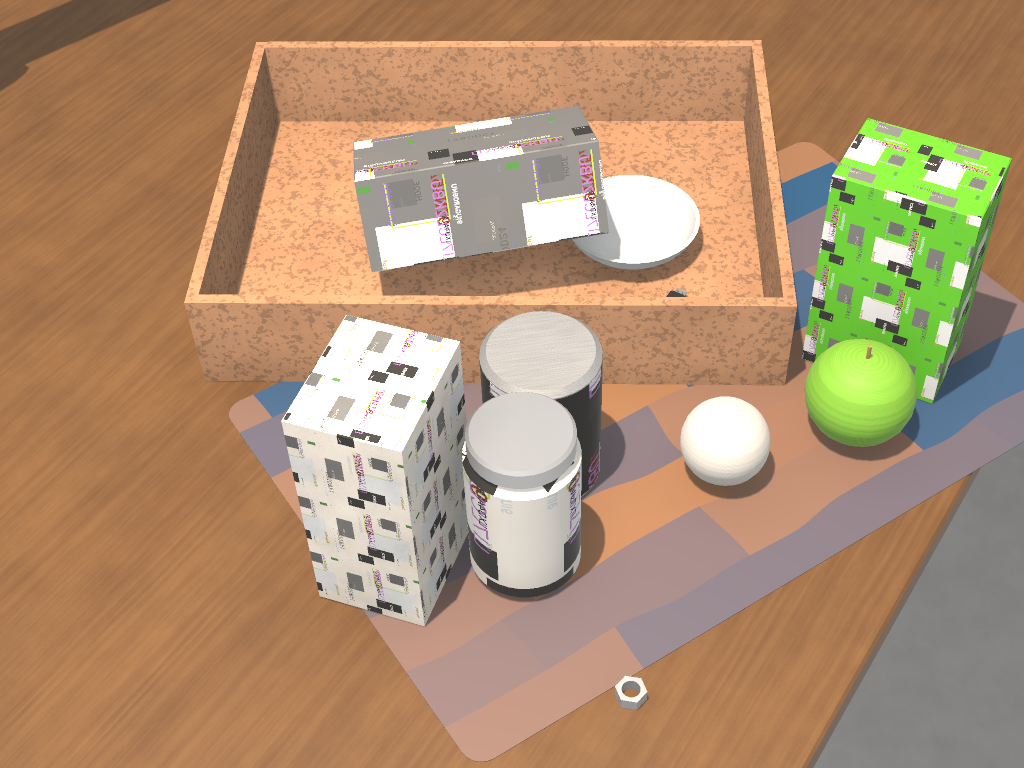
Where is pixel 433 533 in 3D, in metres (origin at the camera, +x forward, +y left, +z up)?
(0.844, 0.045, -0.086)

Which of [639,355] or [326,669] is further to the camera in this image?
[639,355]

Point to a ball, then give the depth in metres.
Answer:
(725,441), 0.898 metres

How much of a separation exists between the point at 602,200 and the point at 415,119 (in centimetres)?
26.1

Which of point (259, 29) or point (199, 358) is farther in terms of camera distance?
point (259, 29)

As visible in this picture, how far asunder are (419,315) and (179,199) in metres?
0.295

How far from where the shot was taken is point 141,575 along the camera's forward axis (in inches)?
35.61

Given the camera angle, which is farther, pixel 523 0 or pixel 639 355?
pixel 523 0

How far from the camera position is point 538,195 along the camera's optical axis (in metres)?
0.999

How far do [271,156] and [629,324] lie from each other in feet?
1.242

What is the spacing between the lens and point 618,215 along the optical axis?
1.110m

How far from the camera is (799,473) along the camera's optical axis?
943 mm

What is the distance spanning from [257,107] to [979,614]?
101.8cm

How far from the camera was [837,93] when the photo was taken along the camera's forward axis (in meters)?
1.221

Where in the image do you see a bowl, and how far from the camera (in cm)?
(642, 223), 110.4 cm

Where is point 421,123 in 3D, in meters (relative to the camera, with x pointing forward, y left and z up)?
(1.204, 0.075, 0.215)

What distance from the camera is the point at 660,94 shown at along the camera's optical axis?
3.861ft

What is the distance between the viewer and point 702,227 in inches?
43.50

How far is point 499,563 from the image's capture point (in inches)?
33.75
